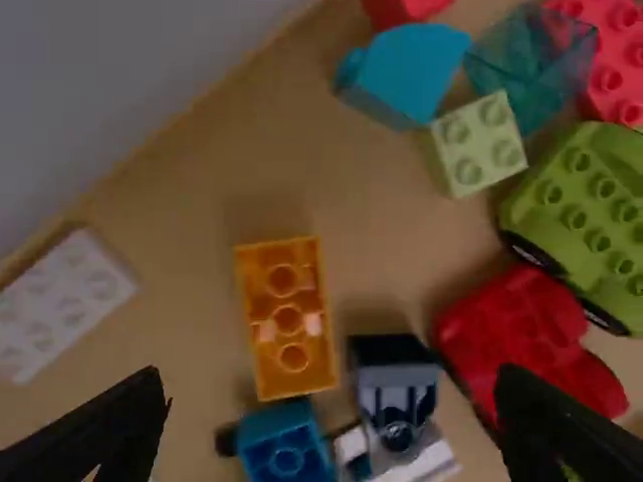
Q: What's the orange block at (288,316)'s width in meters? Roughly is fine.
A: 0.03 metres
Q: How far are the white block at (60,302) and the orange block at (288,316) from each other in meters? Roughly is fine.
A: 0.09 metres
Q: Could you estimate how far the orange block at (288,316) is from the camera in meters? Roughly is fine.
A: 0.15 metres
Q: Find the depth of the white block at (60,302). Give it in meters. Roughly is fine.
A: 0.15 metres
Q: How long is the orange block at (288,316), measured along its longest visible side in meters? Roughly is fine.
A: 0.06 metres
